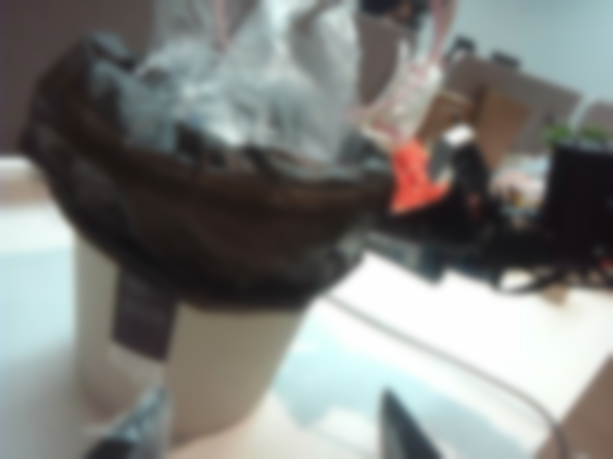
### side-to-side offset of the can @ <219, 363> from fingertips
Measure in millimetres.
Left 63 mm.

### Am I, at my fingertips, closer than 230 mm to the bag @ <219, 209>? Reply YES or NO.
YES.

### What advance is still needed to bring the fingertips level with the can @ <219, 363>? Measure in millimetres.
169 mm.

